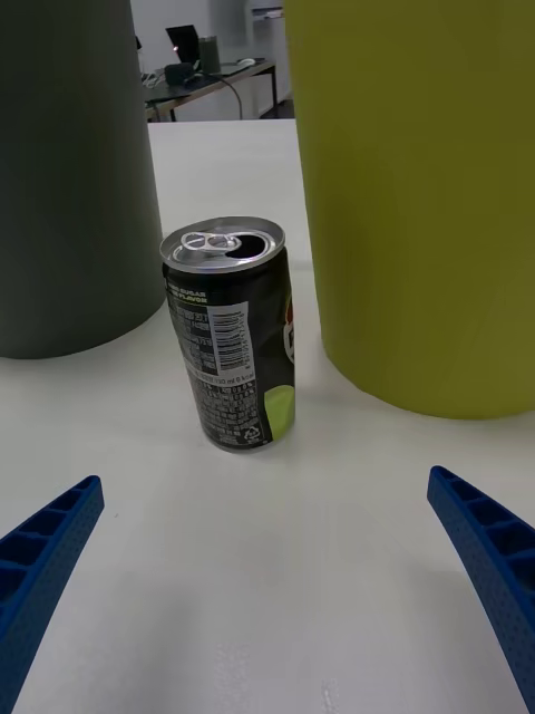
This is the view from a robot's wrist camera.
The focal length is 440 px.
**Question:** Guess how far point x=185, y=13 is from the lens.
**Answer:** 308.3 centimetres.

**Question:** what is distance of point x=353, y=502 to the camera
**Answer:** 19.4 centimetres.

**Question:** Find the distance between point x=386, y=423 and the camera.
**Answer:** 23.0 centimetres.

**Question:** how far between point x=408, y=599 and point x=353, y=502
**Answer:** 4.5 centimetres.

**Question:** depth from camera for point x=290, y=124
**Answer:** 82.2 centimetres.

